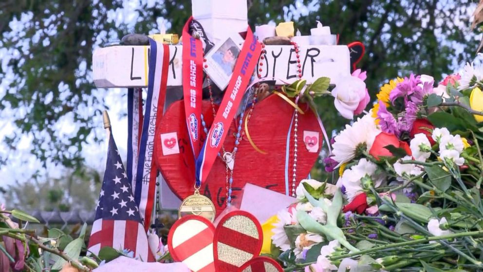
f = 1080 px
teleop here, will the framed photograph fit between the pads at 0.075 metres open? Write 1 for yes and 0 for no.
1
How long is the red heart cutout at column 246, row 156 from one end to the other?
~0.30 metres.
Between the framed photograph at column 223, row 60 and the red lanyard ribbon at column 228, row 106, how far is it?
~0.09 metres.
Check whether the beaded chain at column 237, row 137 measures more than 0.1 metres from side to side. Write 1 for yes and 0 for no.
0
So how far away from us is the medal ribbon at column 150, row 129 in this picture?
~1.95 metres.
